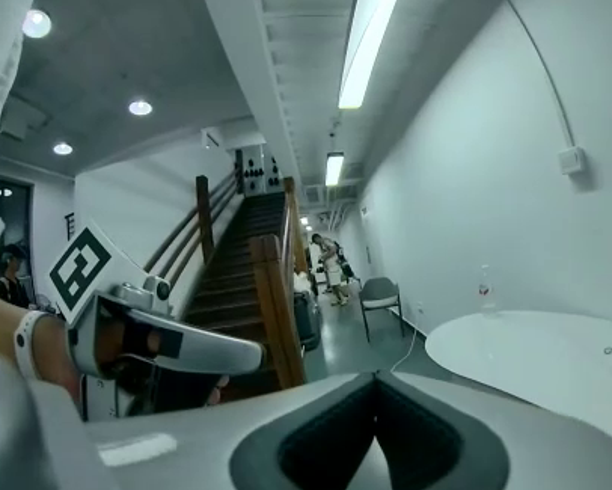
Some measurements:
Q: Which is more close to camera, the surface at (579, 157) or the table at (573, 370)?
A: That would be the table at (573, 370).
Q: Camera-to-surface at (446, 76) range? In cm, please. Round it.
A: Maybe 109 centimeters.
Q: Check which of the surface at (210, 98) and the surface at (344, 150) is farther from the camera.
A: The surface at (210, 98) lies farther out.
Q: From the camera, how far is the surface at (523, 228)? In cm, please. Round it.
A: About 72 centimeters from the camera.
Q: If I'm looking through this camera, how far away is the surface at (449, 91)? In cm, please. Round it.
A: It's roughly 110 centimeters from the lens.
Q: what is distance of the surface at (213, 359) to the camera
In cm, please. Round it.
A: Roughly 16 centimeters from the viewpoint.
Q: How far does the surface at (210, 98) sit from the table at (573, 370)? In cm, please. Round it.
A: That's roughly 708 centimeters.
